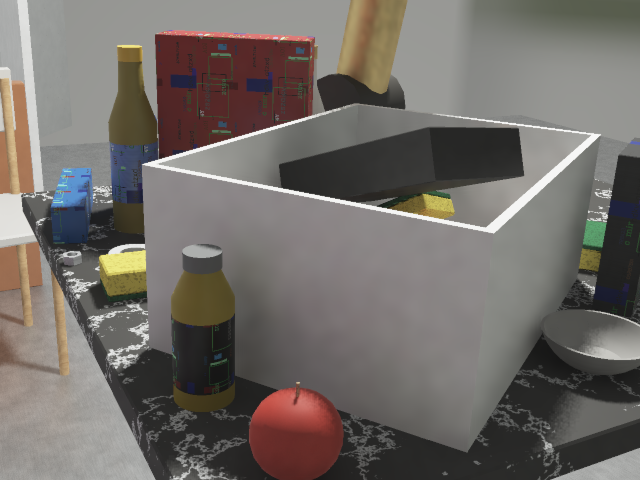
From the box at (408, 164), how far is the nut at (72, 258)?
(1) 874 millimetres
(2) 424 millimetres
2
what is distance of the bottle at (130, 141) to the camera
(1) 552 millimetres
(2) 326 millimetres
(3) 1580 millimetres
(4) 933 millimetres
4
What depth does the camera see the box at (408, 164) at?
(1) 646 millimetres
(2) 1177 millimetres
1
